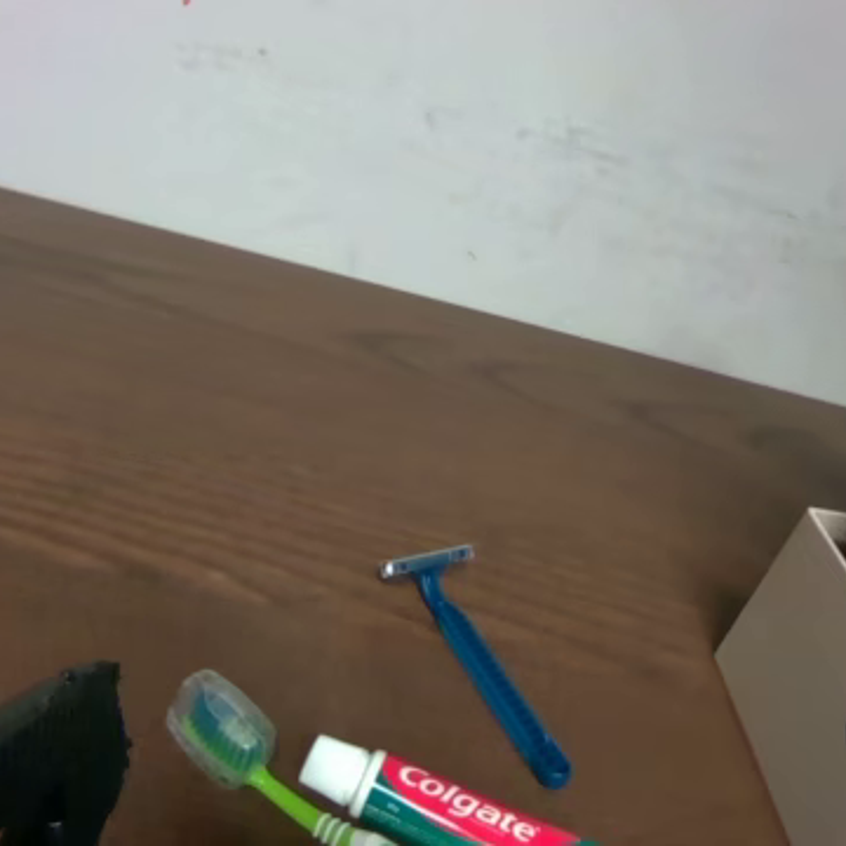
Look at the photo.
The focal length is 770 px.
### If a divider were set up midway between the toothpaste tube at (398, 797) and the toothbrush at (219, 727), which compartment would the toothbrush at (219, 727) end up in, from the camera's view: left or right?
Left.

### Suppose this photo were printed on window glass so it reads correctly from indoors. Seen from indoors, is the toothpaste tube at (398, 797) to the left or right of the toothbrush at (219, 727)?
Right.

